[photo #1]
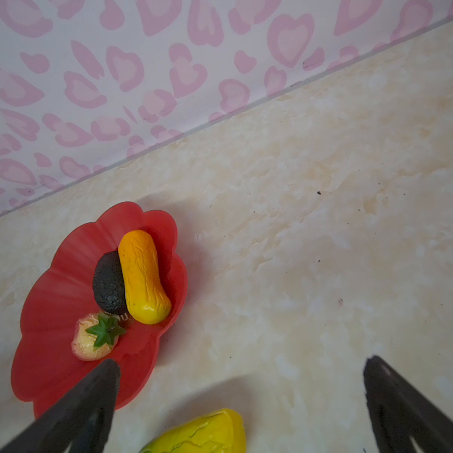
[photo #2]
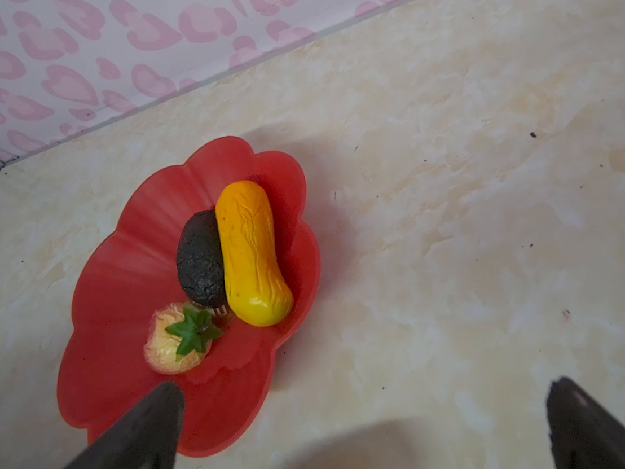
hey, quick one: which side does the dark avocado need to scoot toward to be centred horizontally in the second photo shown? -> Right.
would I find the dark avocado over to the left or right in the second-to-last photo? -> Left.
